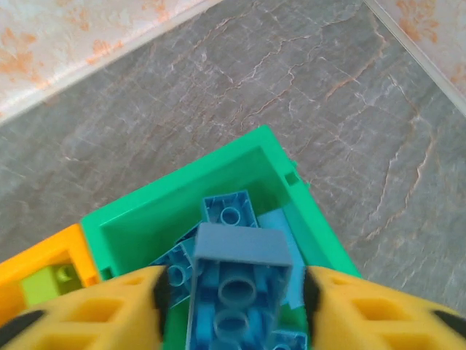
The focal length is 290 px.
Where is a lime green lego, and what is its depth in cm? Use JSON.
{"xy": [54, 281], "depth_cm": 16.5}
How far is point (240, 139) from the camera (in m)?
0.163
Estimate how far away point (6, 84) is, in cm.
26.6
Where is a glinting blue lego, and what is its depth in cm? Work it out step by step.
Position in the image: (227, 209)
Edge pixels: (203, 217), (252, 208)
Apparent size = √((252 − 203)² + (217 − 208)²) = 50 px
Physical size ≈ 3.2 cm
Depth = focal length × physical size ÷ apparent size = 290 × 3.2 ÷ 50 = 18.6 cm
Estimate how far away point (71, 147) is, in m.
0.256
